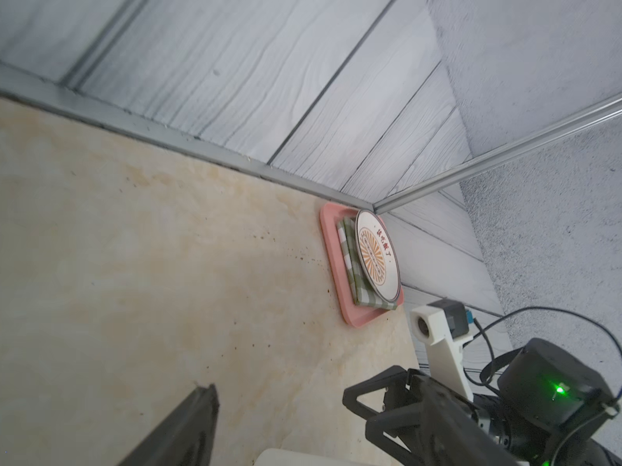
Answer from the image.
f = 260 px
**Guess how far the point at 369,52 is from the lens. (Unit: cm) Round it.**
About 29 cm.

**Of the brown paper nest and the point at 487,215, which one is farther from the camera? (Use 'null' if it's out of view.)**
null

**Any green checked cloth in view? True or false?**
True.

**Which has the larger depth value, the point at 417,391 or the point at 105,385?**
The point at 417,391.

